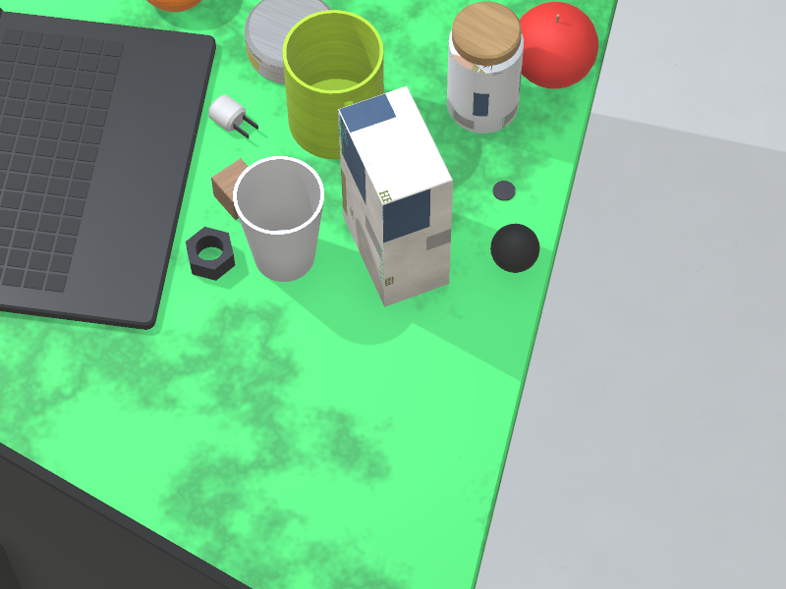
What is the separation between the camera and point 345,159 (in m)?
1.862

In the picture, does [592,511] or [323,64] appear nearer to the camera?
[323,64]

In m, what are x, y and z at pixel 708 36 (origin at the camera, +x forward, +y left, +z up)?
(2.819, -0.400, 0.327)

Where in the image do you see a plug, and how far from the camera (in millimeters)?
[229,114], 1995 millimeters

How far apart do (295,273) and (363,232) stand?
73 millimetres

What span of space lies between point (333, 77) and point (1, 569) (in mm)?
661

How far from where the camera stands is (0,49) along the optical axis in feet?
6.695

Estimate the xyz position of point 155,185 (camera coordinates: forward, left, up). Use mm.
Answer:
(1973, 210, 97)

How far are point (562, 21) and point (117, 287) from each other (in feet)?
1.507

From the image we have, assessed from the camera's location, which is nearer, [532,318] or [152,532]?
[152,532]

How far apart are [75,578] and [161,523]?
339mm

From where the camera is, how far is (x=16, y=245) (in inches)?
76.48

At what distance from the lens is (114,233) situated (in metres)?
1.949

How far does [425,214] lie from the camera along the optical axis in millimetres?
1814

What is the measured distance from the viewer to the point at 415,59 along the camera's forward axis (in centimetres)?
204.9

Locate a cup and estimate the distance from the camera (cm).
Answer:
(278, 208), 193.4 cm

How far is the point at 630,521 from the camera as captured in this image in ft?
8.226

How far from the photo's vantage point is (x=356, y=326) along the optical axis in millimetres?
1918

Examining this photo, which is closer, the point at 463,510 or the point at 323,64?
the point at 463,510
